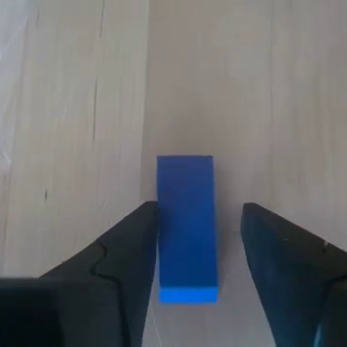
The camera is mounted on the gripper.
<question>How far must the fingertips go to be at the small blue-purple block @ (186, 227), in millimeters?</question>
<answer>12 mm in a straight line.</answer>
